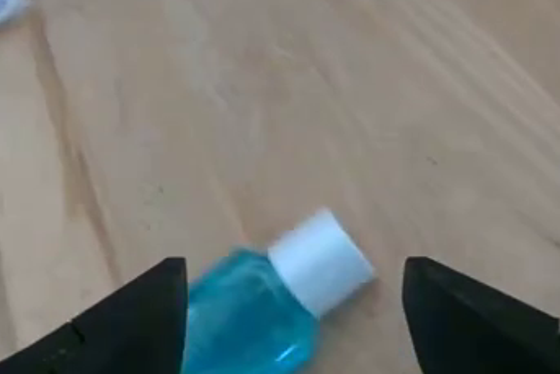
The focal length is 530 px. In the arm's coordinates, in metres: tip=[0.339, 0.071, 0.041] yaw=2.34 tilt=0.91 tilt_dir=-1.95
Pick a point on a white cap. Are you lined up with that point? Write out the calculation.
White cap: at (324, 267)
Spot straight below the gripper: (356, 317)
Offset right in the image ≈ -0.002 m
Offset up in the image ≈ 0.011 m
Image right, in the arm's axes = (cos(yaw), sin(yaw)) = (cos(2.34), sin(2.34)) = (-0.696, 0.718)
Image up, in the arm's axes = (-sin(yaw), cos(yaw)) = (-0.718, -0.696)
Move = offset right · image right + offset up · image up = -0.002 · (-0.696, 0.718) + 0.011 · (-0.718, -0.696) = (-0.007, -0.009) m
New position = tip + move = (0.339, 0.071) + (-0.007, -0.009) = (0.332, 0.062) m
Distance to move = √((-0.007)² + (-0.009)²) = 0.011 m
Lined up (within 0.02 m)? 0.011 < 0.02, so yes
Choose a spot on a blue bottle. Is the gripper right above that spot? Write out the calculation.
Blue bottle: at (262, 298)
Spot straight below the gripper: (356, 317)
Offset right in the image ≈ -0.021 m
Offset up in the image ≈ 0.005 m
Image right, in the arm's axes = (cos(yaw), sin(yaw)) = (cos(2.34), sin(2.34)) = (-0.696, 0.718)
Image up, in the arm's axes = (-sin(yaw), cos(yaw)) = (-0.718, -0.696)
Move = offset right · image right + offset up · image up = -0.021 · (-0.696, 0.718) + 0.005 · (-0.718, -0.696) = (0.011, -0.019) m
New position = tip + move = (0.339, 0.071) + (0.011, -0.019) = (0.350, 0.052) m
Distance to move = √(0.011² + (-0.019)²) = 0.022 m
Lined up (within 0.02 m)? 0.022 ≥ 0.02, so no
